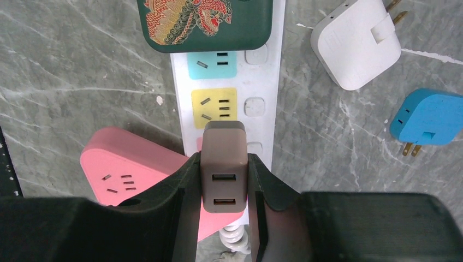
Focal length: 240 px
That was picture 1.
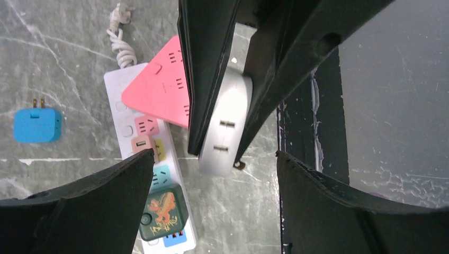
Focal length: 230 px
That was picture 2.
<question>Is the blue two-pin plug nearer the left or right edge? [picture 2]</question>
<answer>left</answer>
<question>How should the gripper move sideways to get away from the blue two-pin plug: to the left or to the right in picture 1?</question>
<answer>left</answer>
